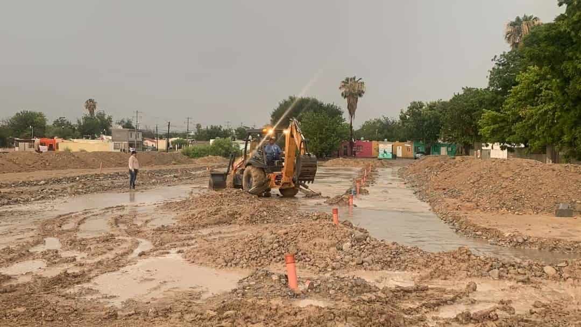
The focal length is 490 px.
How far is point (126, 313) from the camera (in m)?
5.63
